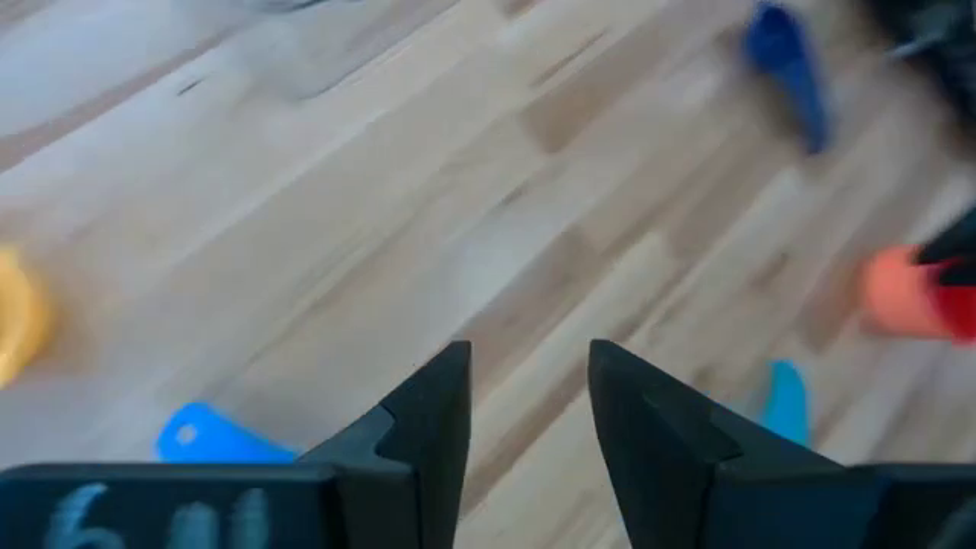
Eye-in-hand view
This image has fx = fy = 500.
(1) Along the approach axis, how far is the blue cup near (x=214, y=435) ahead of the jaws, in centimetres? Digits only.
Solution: 12.1
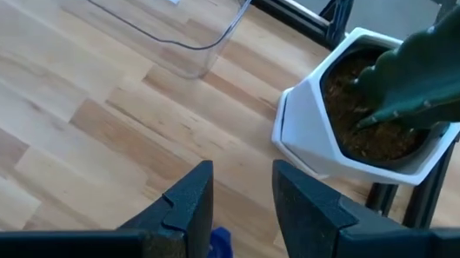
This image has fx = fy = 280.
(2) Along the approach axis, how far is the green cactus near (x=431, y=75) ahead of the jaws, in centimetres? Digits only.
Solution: 7.2
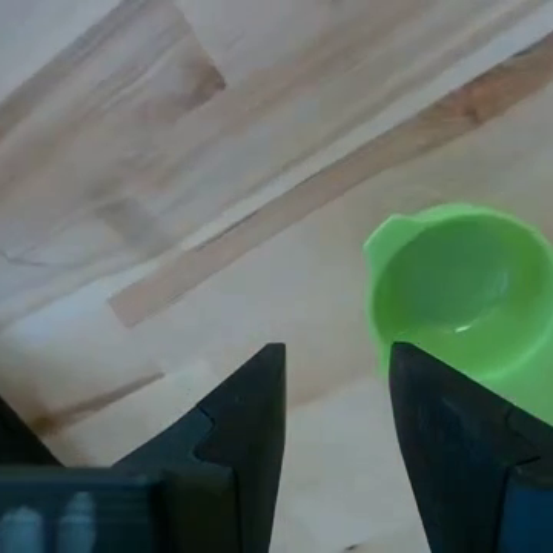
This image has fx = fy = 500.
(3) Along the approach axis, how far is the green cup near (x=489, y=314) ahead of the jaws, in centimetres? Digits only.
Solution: 8.0
